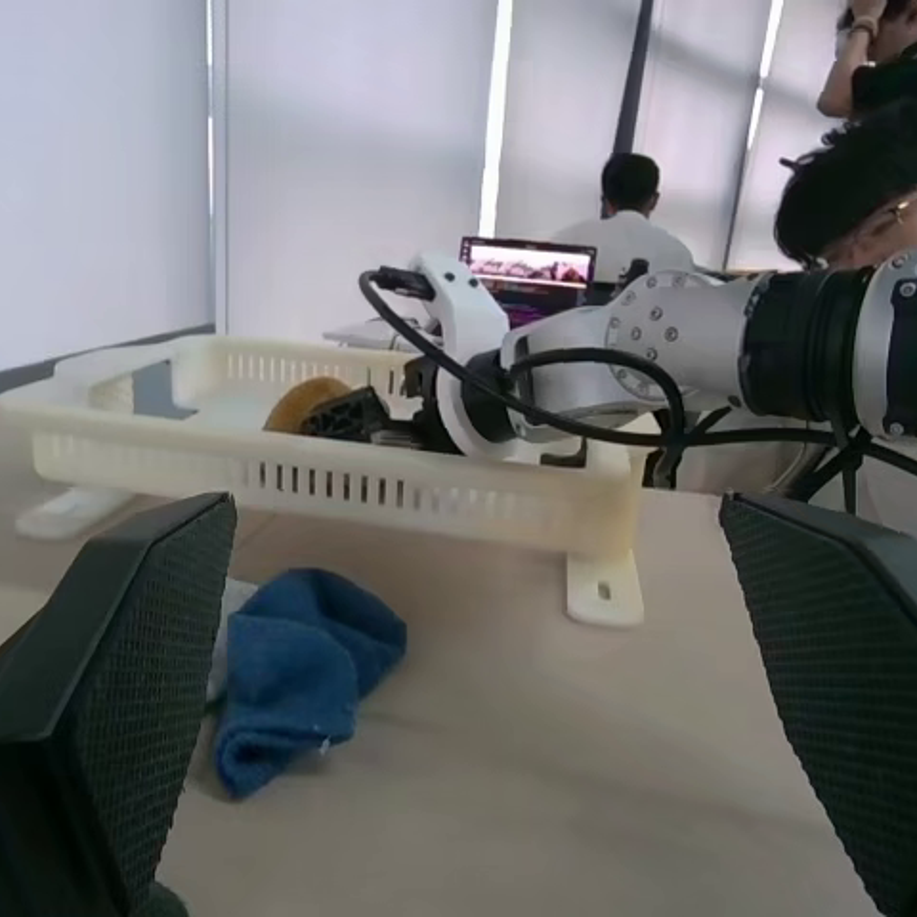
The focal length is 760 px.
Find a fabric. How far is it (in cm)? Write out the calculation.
Position in the image: (316, 640)
Endpoints: (228, 648), (353, 728)
Apparent size = √((353 - 228)² + (728 - 648)²) = 148 px
Actual size ≈ 6.2 cm
Depth = focal length · actual size / apparent size = 760 · 6.2 / 148 = 31.8 cm
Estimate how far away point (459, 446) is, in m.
0.37
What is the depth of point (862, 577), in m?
0.07
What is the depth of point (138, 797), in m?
0.07
